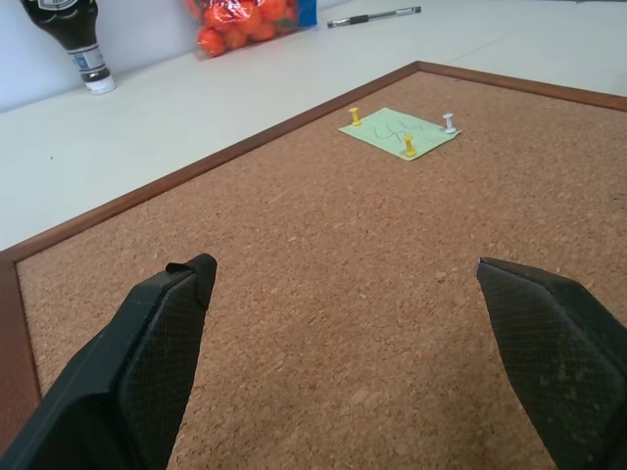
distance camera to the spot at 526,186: 205 mm
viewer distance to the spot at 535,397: 76 mm
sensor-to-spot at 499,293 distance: 92 mm
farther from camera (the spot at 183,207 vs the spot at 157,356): the spot at 183,207
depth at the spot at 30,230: 264 mm
